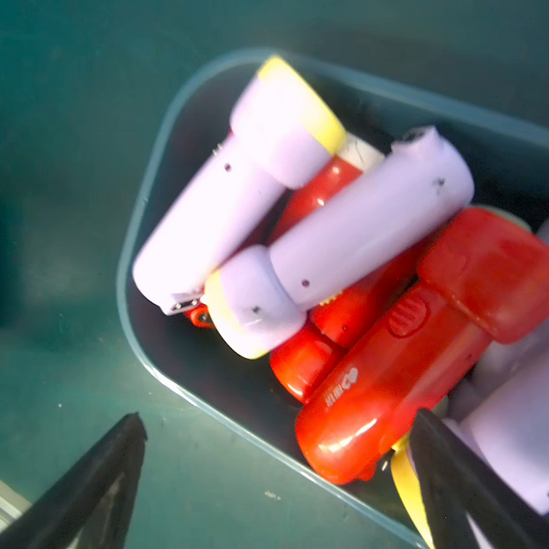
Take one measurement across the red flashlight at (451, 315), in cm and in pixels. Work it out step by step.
True span ~ 12.0 cm
Opposite edges: (305, 457), (534, 236)
Apparent span = sqrt((534 - 305)**2 + (457 - 236)**2) = 318 px
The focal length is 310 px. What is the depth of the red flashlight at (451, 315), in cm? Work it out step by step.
Depth = focal length * true span / apparent span = 310 * 12.0 / 318 = 11.7 cm
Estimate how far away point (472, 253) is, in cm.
11.4
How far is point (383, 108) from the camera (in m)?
0.134
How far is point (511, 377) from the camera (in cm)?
12.7
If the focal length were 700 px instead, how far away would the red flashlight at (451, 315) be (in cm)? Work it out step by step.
Depth = focal length * true span / apparent span = 700 * 12.0 / 318 = 26.4 cm
